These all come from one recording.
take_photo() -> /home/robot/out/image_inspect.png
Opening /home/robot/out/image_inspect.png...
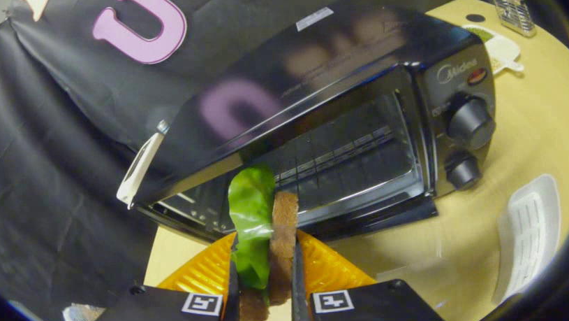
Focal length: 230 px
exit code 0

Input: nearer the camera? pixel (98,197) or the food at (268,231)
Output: The food at (268,231) is the nearer one.
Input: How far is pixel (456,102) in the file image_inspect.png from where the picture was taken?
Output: Approximately 0.104 metres.
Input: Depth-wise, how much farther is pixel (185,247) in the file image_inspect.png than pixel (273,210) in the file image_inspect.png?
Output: 0.284 metres farther.
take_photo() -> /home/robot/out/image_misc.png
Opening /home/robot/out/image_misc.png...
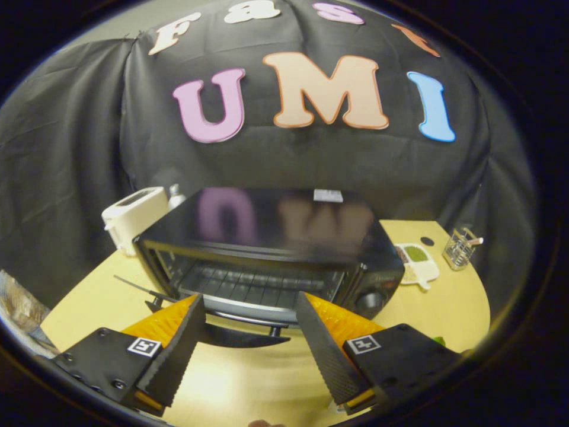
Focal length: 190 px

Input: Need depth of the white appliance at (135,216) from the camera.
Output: Roughly 0.421 metres from the viewpoint.
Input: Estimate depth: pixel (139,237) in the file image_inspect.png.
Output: Estimated at 0.733 metres.
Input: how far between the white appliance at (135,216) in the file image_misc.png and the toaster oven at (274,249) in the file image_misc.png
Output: roughly 0.462 metres
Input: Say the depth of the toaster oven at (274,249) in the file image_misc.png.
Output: 0.188 metres, roughly.
